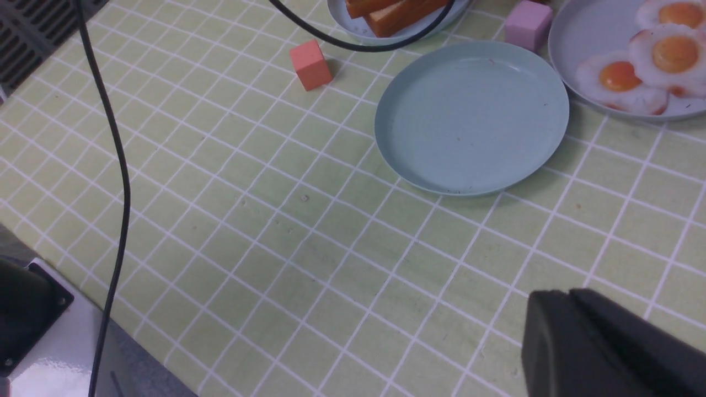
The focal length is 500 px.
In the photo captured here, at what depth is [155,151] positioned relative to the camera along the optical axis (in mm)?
606

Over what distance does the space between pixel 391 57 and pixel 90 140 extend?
40.0cm

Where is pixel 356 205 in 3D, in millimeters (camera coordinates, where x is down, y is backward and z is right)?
(-2, -498, -8)

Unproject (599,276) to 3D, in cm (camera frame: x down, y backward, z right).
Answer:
(5.6, -40.7, 19.1)

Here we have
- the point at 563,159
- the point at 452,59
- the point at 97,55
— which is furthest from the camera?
the point at 97,55

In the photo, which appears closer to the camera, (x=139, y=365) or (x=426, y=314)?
(x=426, y=314)

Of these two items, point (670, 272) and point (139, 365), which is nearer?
point (670, 272)

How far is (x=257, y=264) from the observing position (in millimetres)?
497

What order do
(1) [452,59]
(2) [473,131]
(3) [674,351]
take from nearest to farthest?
(3) [674,351] → (2) [473,131] → (1) [452,59]

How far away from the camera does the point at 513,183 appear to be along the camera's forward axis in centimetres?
44.9

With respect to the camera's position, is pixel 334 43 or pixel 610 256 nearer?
pixel 610 256

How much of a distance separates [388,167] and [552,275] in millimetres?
189

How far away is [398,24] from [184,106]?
0.283 meters

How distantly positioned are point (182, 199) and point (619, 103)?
0.457m

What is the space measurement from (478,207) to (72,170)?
19.75 inches

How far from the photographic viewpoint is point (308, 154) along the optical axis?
544 mm

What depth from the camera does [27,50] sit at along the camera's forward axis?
0.929 m

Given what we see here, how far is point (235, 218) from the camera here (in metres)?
0.529

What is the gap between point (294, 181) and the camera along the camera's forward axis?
20.95 inches

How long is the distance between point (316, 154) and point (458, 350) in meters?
0.255

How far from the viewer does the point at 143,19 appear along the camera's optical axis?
744 mm

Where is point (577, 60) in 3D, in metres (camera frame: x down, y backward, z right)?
(-0.147, -0.504, 0.214)

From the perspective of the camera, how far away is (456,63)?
54.6cm
